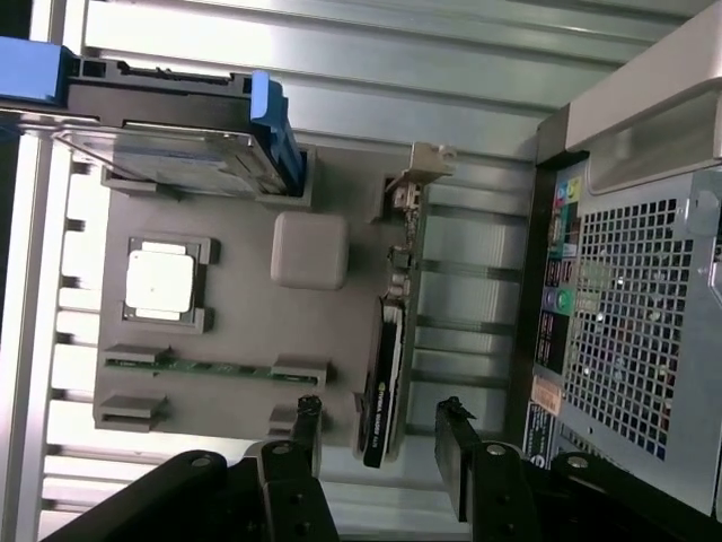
<question>Can you tell me which is farther away, pixel (172, 183) or pixel (67, 347)?</question>
<answer>Pixel (67, 347)</answer>
<question>how much farther is pixel (543, 272) compared to pixel (683, 146)
Report lengths in centimetres.</question>
<answer>10.7 cm</answer>
<question>What's the distance from my viewpoint to pixel (202, 424) (centimetres)?</question>
<answer>30.9 cm</answer>
